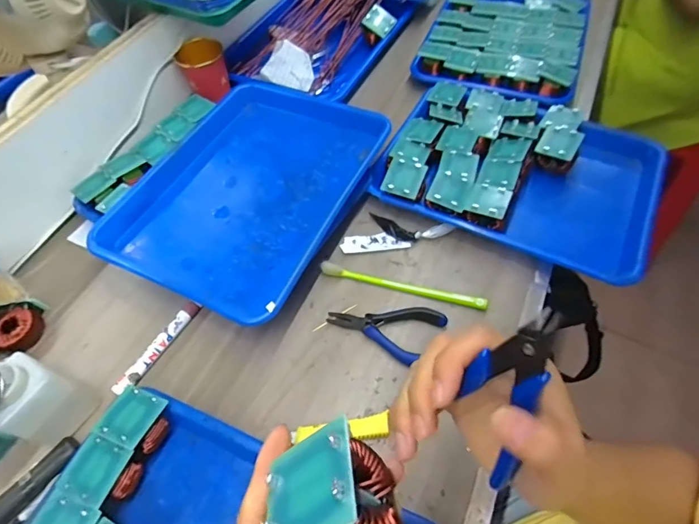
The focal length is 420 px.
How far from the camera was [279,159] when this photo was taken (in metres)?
0.571

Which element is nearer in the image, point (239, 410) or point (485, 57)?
point (239, 410)

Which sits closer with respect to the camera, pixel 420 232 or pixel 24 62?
pixel 420 232

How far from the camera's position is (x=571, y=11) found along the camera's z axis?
29.79 inches

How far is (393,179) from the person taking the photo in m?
0.514

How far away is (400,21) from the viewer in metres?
0.768

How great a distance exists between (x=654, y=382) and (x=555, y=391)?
1.493 metres

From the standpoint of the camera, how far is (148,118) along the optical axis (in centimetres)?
63.8

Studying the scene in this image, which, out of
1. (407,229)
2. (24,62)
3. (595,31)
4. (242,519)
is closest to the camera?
(242,519)

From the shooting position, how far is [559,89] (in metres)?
0.642

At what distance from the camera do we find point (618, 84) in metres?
1.084

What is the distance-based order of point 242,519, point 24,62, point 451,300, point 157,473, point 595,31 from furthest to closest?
point 595,31
point 24,62
point 451,300
point 157,473
point 242,519

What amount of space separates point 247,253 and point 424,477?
0.968ft

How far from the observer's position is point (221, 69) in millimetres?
651

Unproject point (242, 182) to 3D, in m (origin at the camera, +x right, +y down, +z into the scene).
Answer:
(-0.141, -0.105, 0.553)

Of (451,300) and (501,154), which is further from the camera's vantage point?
(501,154)

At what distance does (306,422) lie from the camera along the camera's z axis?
402mm

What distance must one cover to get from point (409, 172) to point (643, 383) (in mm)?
1325

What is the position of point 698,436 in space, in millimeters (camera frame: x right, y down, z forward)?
(1119, 561, 1343)

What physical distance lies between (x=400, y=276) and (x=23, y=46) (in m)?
0.581

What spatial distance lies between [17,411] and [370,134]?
47.2 cm

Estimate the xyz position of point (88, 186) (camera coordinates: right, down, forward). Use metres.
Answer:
(-0.331, -0.096, 0.532)

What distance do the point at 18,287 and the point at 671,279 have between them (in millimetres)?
1480
